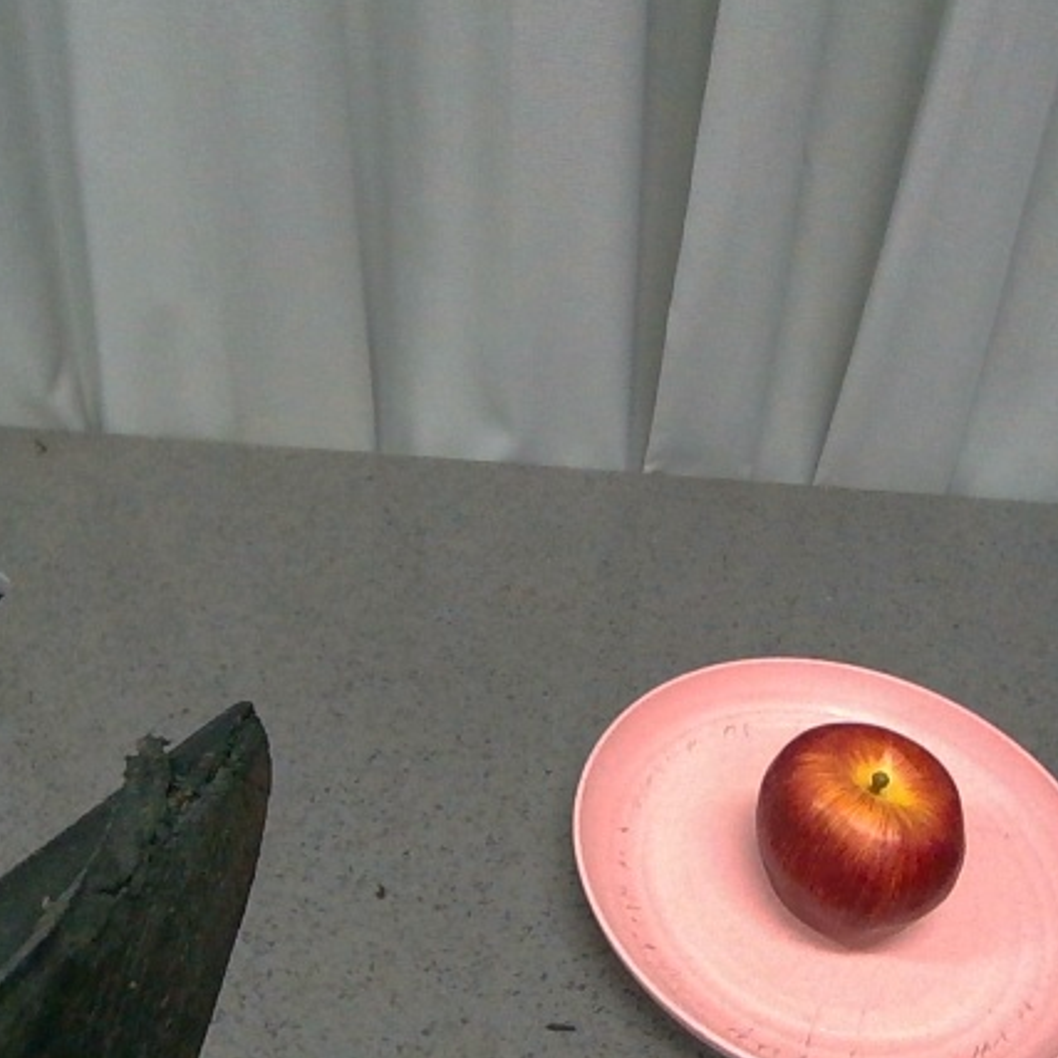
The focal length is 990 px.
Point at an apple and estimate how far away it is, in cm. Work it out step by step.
Location: (861, 811)
Edge pixels: (810, 728), (908, 923)
Size in pixels = √((908 − 810)² + (923 − 728)²) = 218 px
True size ≈ 8.0 cm
Distance = focal length × true size ÷ size in pixels = 990 × 8.0 ÷ 218 = 36.3 cm
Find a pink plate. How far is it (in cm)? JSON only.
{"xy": [987, 992], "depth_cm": 38.3}
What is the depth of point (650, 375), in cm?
71.0
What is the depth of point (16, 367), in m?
0.725
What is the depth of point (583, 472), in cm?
73.1
